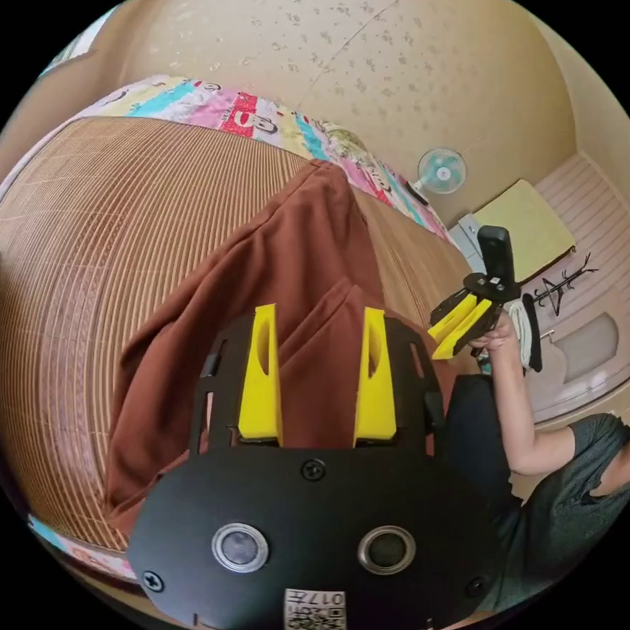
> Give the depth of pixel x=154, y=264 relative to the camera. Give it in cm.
20.7 centimetres
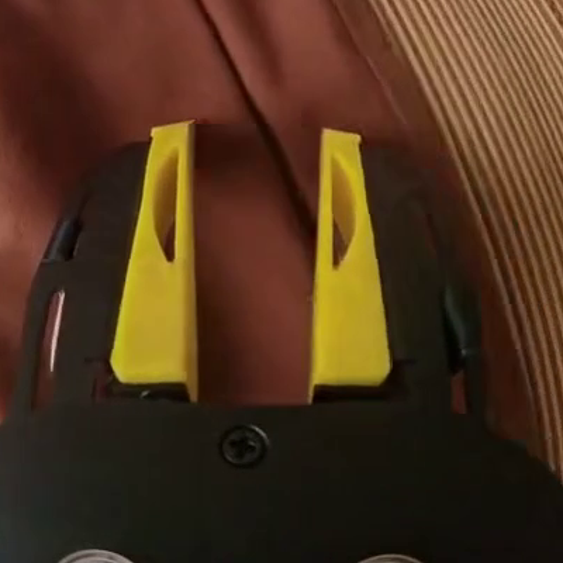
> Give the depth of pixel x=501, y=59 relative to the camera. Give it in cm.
19.5 centimetres
